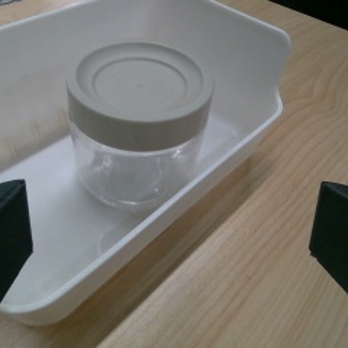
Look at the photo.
distance camera the jar located at [138, 164] 0.163 m
distance camera the grey screw lid located at [139, 83] 0.171 m
The jar located at [138, 164] length? 0.102 m
What does the jar located at [138, 164] measure across? 0.071 m
